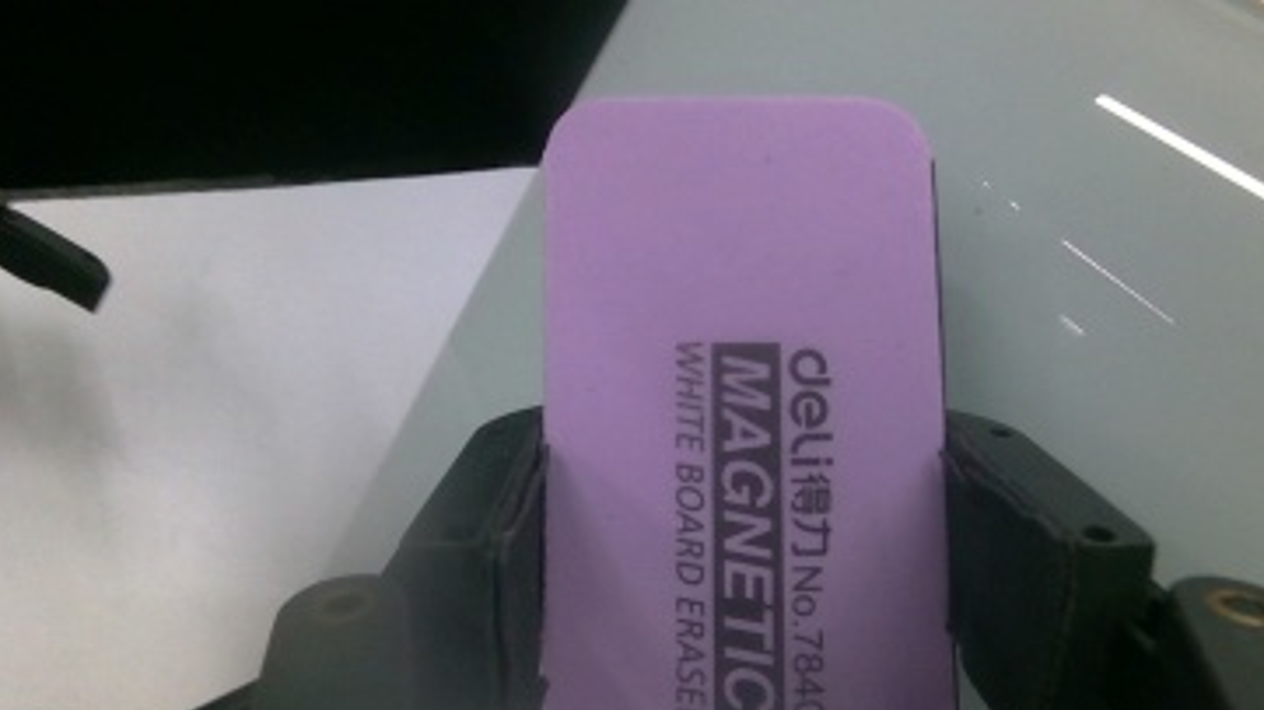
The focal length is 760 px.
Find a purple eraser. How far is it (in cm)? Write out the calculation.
Location: (751, 704)
Opposite edges: (551, 468), (940, 468)
Apparent span = 940 - 551 = 389 px
Physical span ≈ 4.1 cm
Depth = focal length * physical span / apparent span = 760 * 4.1 / 389 = 8.0 cm
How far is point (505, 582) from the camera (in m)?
0.067
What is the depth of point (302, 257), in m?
0.431
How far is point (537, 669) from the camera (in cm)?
7.8
